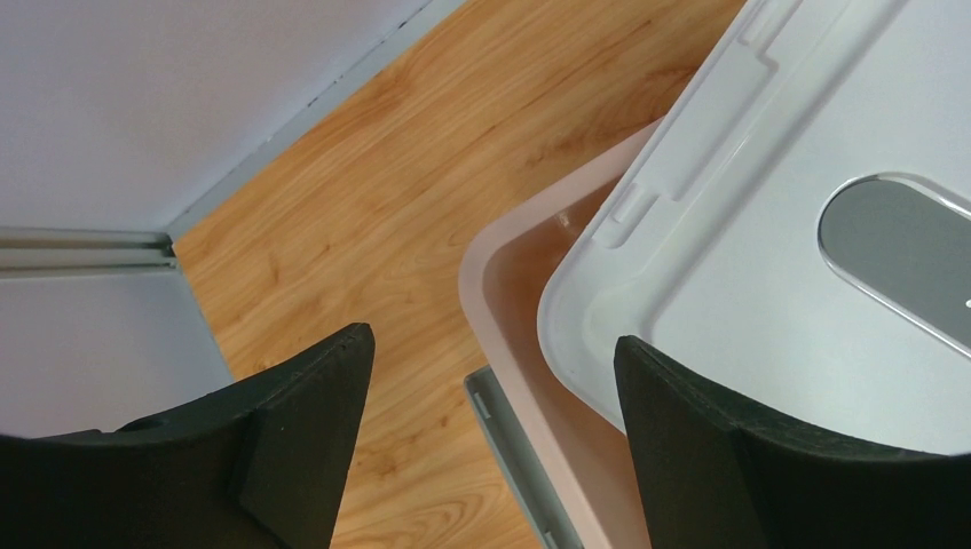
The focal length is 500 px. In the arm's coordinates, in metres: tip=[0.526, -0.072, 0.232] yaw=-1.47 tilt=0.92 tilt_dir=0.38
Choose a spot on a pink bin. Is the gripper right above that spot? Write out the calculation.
Pink bin: pixel (516, 251)
Spot straight below the gripper: (536, 327)
Offset right in the image ≈ -0.016 m
Offset up in the image ≈ 0.031 m
Image right, in the arm's axes = (cos(yaw), sin(yaw)) = (cos(-1.47), sin(-1.47)) = (0.101, -0.995)
Image up, in the arm's axes = (-sin(yaw), cos(yaw)) = (0.995, 0.101)
Move = offset right × image right + offset up × image up = -0.016 × (0.101, -0.995) + 0.031 × (0.995, 0.101) = (0.029, 0.019) m
Goal = tip + move = (0.526, -0.072) + (0.029, 0.019) = (0.555, -0.053) m
Distance to move = √(0.029² + 0.019²) = 0.035 m
Lined up (within 0.02 m)? 0.035 ≥ 0.02, so no
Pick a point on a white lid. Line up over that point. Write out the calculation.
White lid: pixel (823, 103)
Spot straight below the gripper: (536, 327)
Offset right in the image ≈ 0.096 m
Offset up in the image ≈ 0.078 m
Image right, in the arm's axes = (cos(yaw), sin(yaw)) = (cos(-1.47), sin(-1.47)) = (0.101, -0.995)
Image up, in the arm's axes = (-sin(yaw), cos(yaw)) = (0.995, 0.101)
Move = offset right × image right + offset up × image up = 0.096 × (0.101, -0.995) + 0.078 × (0.995, 0.101) = (0.087, -0.088) m
Goal = tip + move = (0.526, -0.072) + (0.087, -0.088) = (0.613, -0.160) m
Distance to move = √(0.087² + (-0.088)²) = 0.124 m
Lined up before the move (within 0.02 m)? 0.124 ≥ 0.02, so no
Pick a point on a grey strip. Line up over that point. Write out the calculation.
Grey strip: pixel (523, 474)
Spot straight below the gripper: (536, 327)
Offset right in the image ≈ -0.013 m
Offset up in the image ≈ -0.073 m
Image right, in the arm's axes = (cos(yaw), sin(yaw)) = (cos(-1.47), sin(-1.47)) = (0.101, -0.995)
Image up, in the arm's axes = (-sin(yaw), cos(yaw)) = (0.995, 0.101)
Move = offset right × image right + offset up × image up = -0.013 × (0.101, -0.995) + (-0.073) × (0.995, 0.101) = (-0.074, 0.006) m
Goal = tip + move = (0.526, -0.072) + (-0.074, 0.006) = (0.452, -0.066) m
Distance to move = √((-0.074)² + 0.006²) = 0.074 m
Lined up before the move (within 0.02 m)? 0.074 ≥ 0.02, so no
